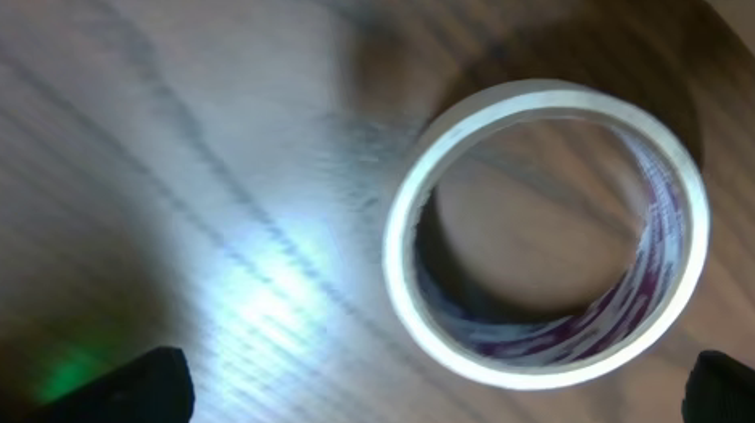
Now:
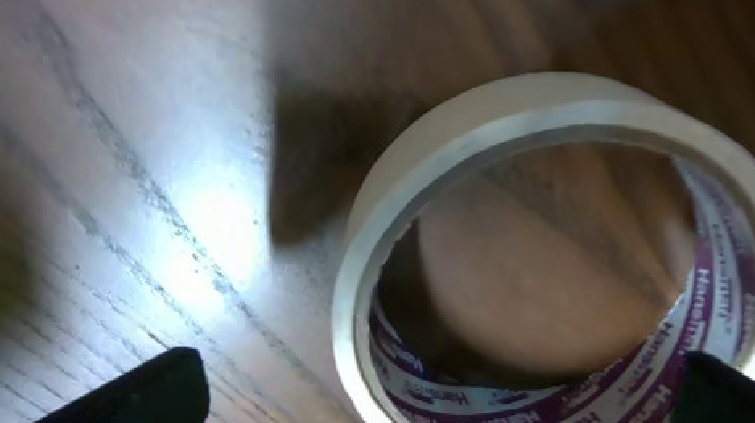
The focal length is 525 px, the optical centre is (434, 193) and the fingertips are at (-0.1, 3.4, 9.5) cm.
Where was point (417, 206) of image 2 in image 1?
[428, 180]
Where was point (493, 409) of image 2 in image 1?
[521, 337]
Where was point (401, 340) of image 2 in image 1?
[444, 294]
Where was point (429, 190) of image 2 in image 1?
[434, 168]
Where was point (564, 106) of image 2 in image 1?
[510, 100]
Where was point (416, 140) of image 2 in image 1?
[423, 140]
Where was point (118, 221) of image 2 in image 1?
[235, 235]
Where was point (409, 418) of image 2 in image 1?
[453, 337]
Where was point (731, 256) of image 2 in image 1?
[664, 187]
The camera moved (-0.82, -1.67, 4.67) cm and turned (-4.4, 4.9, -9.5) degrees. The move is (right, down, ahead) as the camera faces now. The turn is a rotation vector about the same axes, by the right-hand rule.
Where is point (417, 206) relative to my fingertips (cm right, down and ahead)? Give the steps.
In image 1: (428, 180)
Lens distortion: small
Corrected for the turn = (428, 180) rotated by (4.4, -4.9, 9.5) degrees = (389, 135)
Disparity in y = 135 - 206 = -71 px
Pixels from centre = 135 - 193 = -58 px
Depth = (focal length * move down - pixels from centre * move ahead) / disparity = (525 * (-1.67) - (-58) * 4.67) / (-71) = (-876.75 - (-270.86)) / (-71) = -605.89 / (-71) = 8.5 cm
Right of the camera = (x - centre x) * depth / focal length = (417 - 434) * 8.5 / 525 = -0.3 cm
Down from the camera = (y - centre y) * depth / focal length = (206 - 193) * 8.5 / 525 = 0.2 cm
Offset = (right, down, depth) - fingertips = (-0.3, 0.2, 8.5) - (-0.1, 3.4, 9.5) = (-0.2, -3.2, -1.0) cm
Would the fingertips close on that exact spot? no
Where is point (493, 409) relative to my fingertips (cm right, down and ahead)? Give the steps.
In image 1: (521, 337)
Lens distortion: small
Corrected for the turn = (521, 337) rotated by (4.4, -4.9, 9.5) degrees = (454, 302)
Disparity in y = 302 - 409 = -107 px
Pixels from centre = 302 - 193 = 109 px
Depth = (focal length * move down - pixels from centre * move ahead) / disparity = (525 * (-1.67) - 109 * 4.67) / (-107) = (-876.75 - 509.03) / (-107) = -1385.78 / (-107) = 13.0 cm
Right of the camera = (x - centre x) * depth / focal length = (493 - 434) * 13.0 / 525 = 1.5 cm
Down from the camera = (y - centre y) * depth / focal length = (409 - 193) * 13.0 / 525 = 5.3 cm
Offset = (right, down, depth) - fingertips = (1.5, 5.3, 13.0) - (-0.1, 3.4, 9.5) = (1.6, 1.9, 3.5) cm
Would the fingertips close on that exact spot? no
